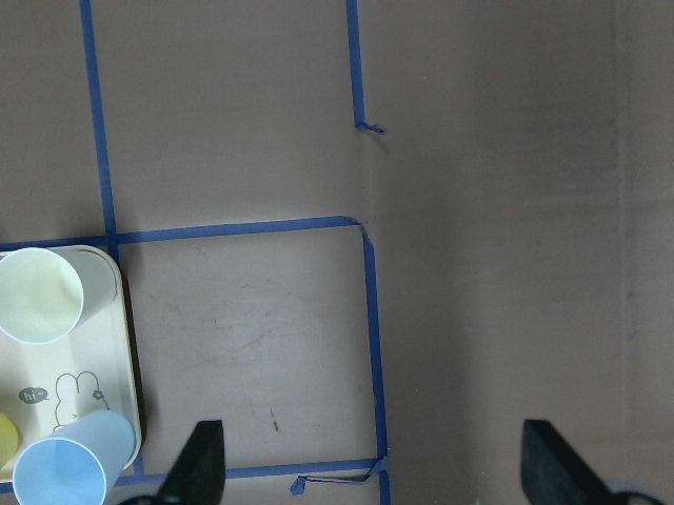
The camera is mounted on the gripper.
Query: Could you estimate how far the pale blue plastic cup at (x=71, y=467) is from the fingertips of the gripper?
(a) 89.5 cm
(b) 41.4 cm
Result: (b)
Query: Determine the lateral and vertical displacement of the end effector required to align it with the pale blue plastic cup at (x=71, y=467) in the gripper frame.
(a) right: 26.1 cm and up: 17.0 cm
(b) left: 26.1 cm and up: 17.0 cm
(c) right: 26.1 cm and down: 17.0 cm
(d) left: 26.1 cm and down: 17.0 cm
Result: (d)
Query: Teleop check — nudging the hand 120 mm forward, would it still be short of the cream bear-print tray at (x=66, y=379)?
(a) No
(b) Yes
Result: (b)
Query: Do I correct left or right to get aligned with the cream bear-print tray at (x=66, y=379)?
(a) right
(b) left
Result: (b)
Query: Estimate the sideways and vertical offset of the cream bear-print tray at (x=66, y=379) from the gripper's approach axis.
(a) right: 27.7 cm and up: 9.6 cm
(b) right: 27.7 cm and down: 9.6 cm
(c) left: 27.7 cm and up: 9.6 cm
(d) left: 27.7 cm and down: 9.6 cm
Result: (d)
